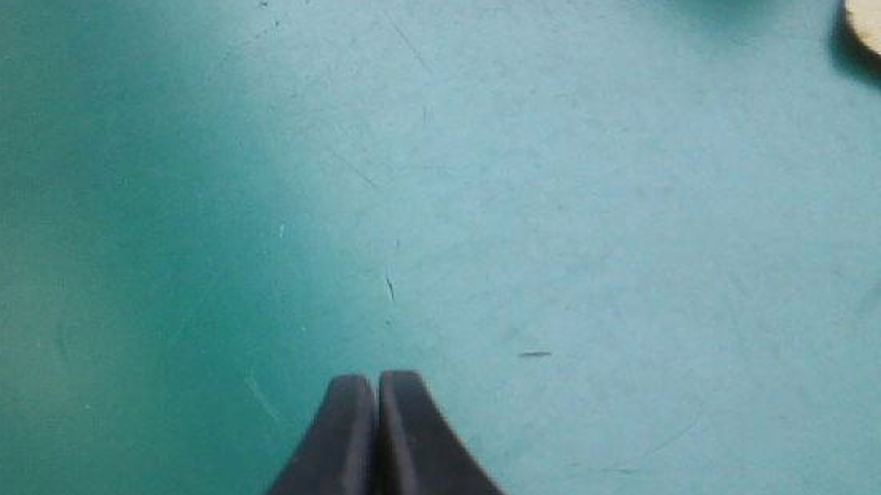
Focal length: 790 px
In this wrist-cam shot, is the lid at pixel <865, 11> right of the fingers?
Yes
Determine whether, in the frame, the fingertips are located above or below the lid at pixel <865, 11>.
Below
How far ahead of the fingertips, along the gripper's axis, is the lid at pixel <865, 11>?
18.8 cm
